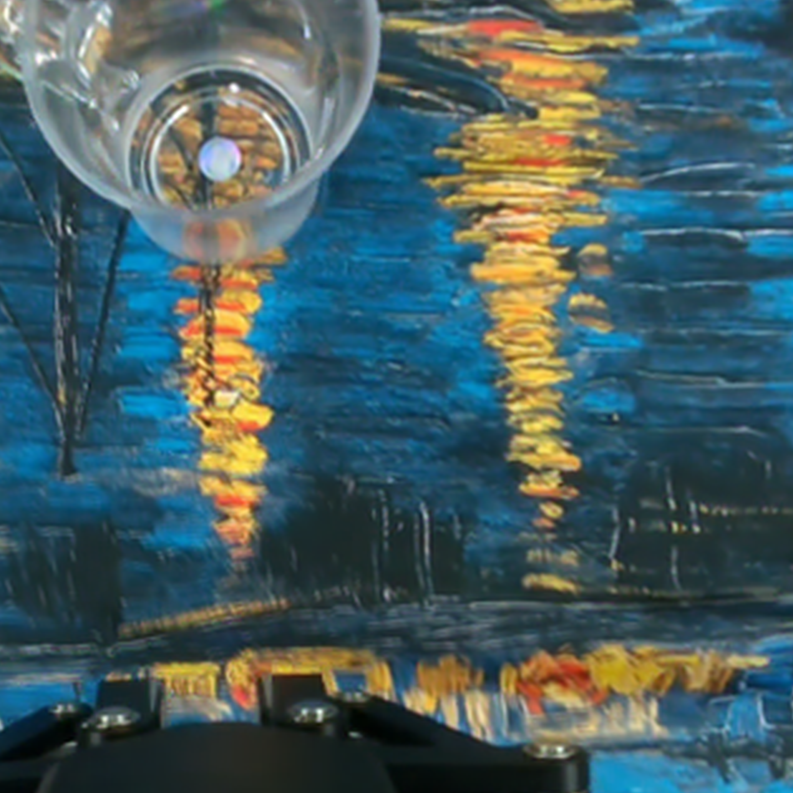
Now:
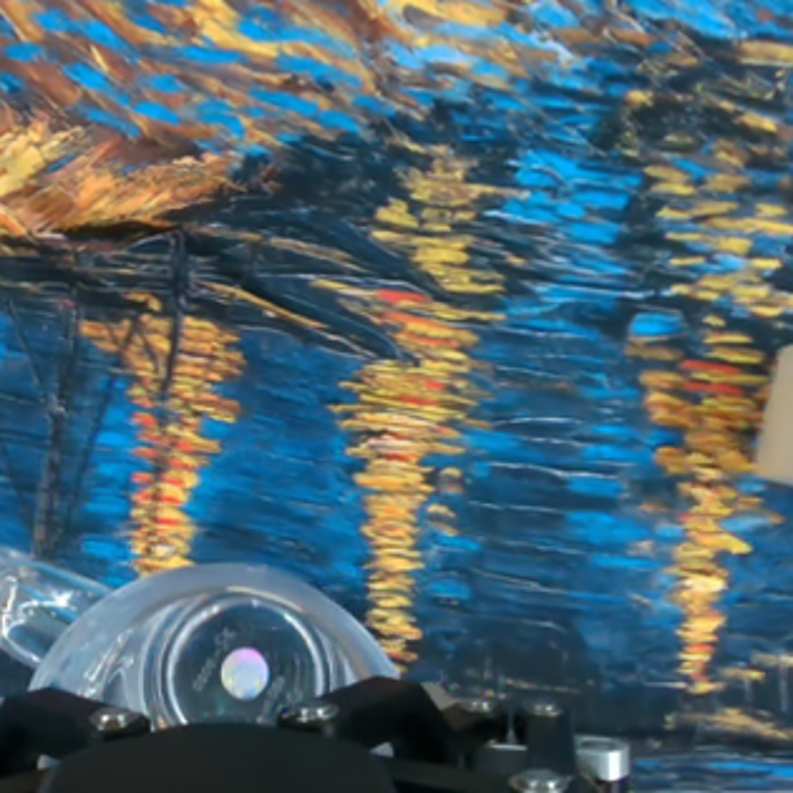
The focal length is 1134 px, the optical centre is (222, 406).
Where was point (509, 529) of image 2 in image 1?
[679, 315]
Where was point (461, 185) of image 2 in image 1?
out of view
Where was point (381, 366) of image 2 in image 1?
[484, 123]
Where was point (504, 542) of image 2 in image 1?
[675, 332]
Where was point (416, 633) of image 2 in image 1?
[573, 461]
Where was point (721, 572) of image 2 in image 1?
out of view
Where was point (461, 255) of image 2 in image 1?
out of view
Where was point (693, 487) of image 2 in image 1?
out of view
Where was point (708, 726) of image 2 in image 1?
out of view
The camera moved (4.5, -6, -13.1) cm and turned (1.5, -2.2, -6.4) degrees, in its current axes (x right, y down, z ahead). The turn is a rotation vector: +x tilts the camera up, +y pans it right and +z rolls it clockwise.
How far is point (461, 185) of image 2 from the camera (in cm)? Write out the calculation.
Match in image 1: out of view, so can't triangulate
Estimated depth ≈ 54.3 cm
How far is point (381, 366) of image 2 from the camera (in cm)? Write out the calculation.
Match in image 1: (484, 123)
Lens distortion: small
With the camera's turn undone = (484, 123) rotated by (-1.5, 2.2, 6.4) degrees = (557, 185)
Disparity in y = 185 - 366 = -181 px
Pixels from centre = 185 - 406 = -221 px
Depth = (focal length * move down - pixels from centre * move ahead) / disparity = (1134 * (-6) - (-221) * (-13.1)) / (-181) = (-6804 - 2895.1) / (-181) = -9699.1 / (-181) = 53.6 cm
